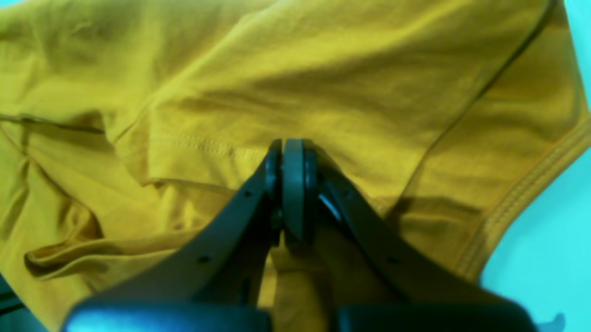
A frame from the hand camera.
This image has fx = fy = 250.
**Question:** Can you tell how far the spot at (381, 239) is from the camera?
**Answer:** From where the picture was taken, the spot at (381, 239) is about 0.067 metres away.

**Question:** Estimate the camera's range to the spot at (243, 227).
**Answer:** The distance from the camera to the spot at (243, 227) is 0.070 metres.

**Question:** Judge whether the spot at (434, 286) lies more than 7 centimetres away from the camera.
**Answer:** No.

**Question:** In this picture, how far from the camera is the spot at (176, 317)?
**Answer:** The spot at (176, 317) appears at a camera distance of 0.037 metres.

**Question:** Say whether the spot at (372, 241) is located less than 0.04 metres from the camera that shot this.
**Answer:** No.

